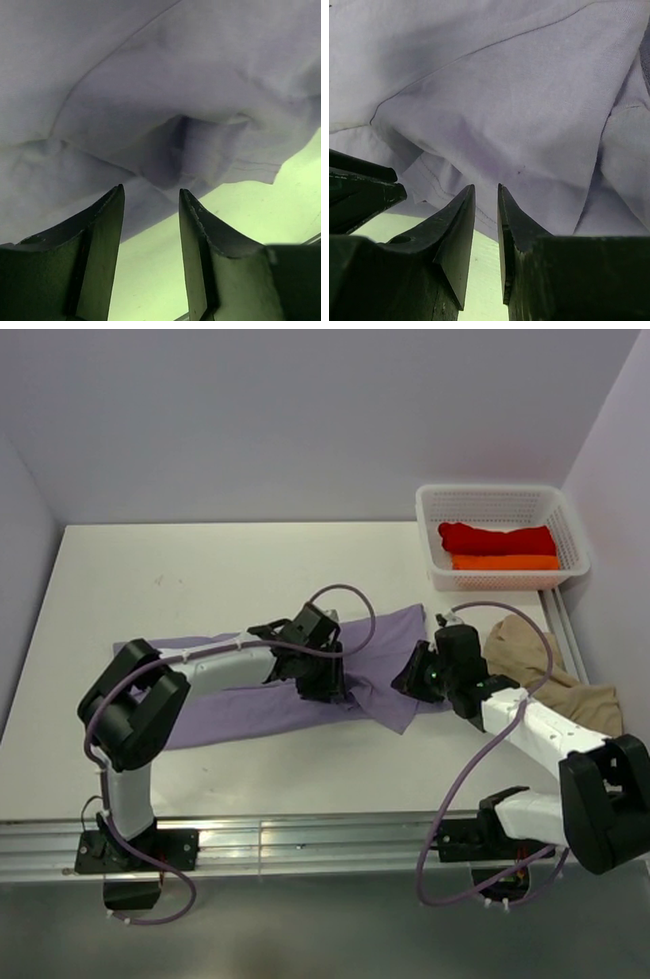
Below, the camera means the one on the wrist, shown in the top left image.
Q: Does the TCP fall short of the lavender shirt near column 202, row 81 after 1.7cm along its heading? Answer yes or no.
A: Yes
Q: Am I to the right of the lavender shirt near column 202, row 81, meaning I should slide left? Answer yes or no.
A: No
